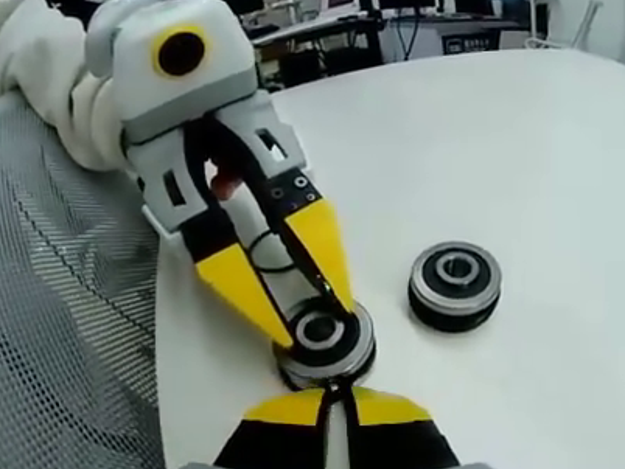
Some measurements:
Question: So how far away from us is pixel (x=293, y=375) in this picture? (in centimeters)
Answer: 12.0 centimeters

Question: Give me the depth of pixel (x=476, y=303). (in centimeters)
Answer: 12.2 centimeters

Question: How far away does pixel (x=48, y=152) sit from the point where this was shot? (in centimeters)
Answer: 19.5 centimeters

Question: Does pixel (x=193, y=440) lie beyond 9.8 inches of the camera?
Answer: nope

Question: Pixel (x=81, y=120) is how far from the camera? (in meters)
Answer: 0.197 meters

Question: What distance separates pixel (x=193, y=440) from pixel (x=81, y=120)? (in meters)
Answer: 0.232 meters

